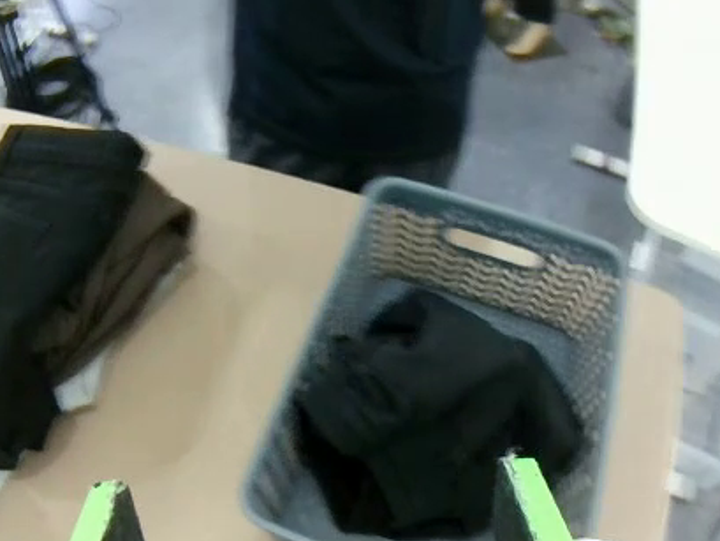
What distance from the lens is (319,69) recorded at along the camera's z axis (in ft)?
2.446

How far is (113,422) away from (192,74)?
1900 millimetres

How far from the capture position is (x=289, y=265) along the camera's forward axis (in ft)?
2.081

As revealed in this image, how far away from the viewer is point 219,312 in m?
0.598

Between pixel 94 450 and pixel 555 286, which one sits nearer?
pixel 94 450

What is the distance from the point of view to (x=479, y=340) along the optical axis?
0.422 meters

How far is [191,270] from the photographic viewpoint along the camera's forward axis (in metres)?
0.625

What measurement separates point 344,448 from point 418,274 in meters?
0.245

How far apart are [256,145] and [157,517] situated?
0.559m

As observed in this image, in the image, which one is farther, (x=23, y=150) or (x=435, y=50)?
(x=435, y=50)

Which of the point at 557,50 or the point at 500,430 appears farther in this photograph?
the point at 557,50

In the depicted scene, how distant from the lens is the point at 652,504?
1.628ft

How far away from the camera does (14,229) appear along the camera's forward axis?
0.514 m

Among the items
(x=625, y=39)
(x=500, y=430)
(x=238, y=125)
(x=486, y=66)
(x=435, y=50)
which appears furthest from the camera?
(x=625, y=39)

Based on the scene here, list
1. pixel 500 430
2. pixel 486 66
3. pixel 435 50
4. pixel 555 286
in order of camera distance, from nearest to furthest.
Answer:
pixel 500 430 → pixel 555 286 → pixel 435 50 → pixel 486 66

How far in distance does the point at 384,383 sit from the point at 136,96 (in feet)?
6.645

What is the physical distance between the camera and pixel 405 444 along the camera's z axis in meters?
0.416

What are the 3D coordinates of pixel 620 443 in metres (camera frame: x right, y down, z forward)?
(0.237, 0.152, 0.533)

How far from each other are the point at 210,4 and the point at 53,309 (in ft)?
7.647

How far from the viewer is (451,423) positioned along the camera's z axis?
16.75 inches

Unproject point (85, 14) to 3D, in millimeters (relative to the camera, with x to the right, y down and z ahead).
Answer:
(-1167, -1122, 2445)

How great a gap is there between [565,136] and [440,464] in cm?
189.0

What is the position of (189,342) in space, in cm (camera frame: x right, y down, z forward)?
(-15.8, 6.6, 57.8)
